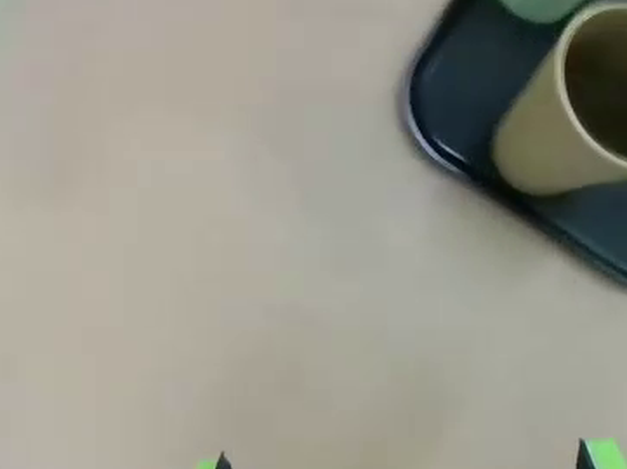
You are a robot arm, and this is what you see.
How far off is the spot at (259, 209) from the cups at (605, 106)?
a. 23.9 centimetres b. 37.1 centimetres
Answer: a
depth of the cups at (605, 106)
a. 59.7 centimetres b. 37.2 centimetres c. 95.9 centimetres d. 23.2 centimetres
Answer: b
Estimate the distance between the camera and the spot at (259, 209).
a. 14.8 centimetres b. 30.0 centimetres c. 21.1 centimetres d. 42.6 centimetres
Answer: d
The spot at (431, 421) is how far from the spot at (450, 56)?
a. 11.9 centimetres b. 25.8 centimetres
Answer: b
